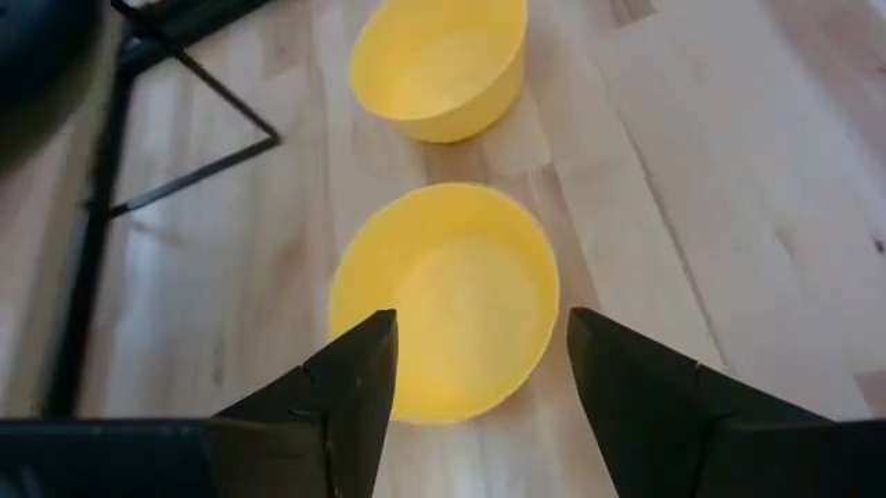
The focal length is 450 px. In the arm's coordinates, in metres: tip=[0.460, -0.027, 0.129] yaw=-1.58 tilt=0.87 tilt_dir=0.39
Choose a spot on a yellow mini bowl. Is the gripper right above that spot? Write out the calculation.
Yellow mini bowl: at (447, 260)
Spot straight below the gripper: (583, 394)
Gap right in the image ≈ -0.067 m
Gap up in the image ≈ 0.080 m
Image right, in the arm's axes = (cos(yaw), sin(yaw)) = (cos(-1.58), sin(-1.58)) = (-0.009, -1.000)
Image up, in the arm's axes = (-sin(yaw), cos(yaw)) = (1.000, -0.009)
Move = gap right * image right + gap up * image up = -0.067 * (-0.009, -1.000) + 0.080 * (1.000, -0.009) = (0.081, 0.066) m
New position = tip + move = (0.460, -0.027) + (0.081, 0.066) = (0.541, 0.039) m
Distance to move = sqrt(0.081^2 + 0.066^2) = 0.104 m
Lined up (within 0.02 m)? 0.104 >= 0.02, so no
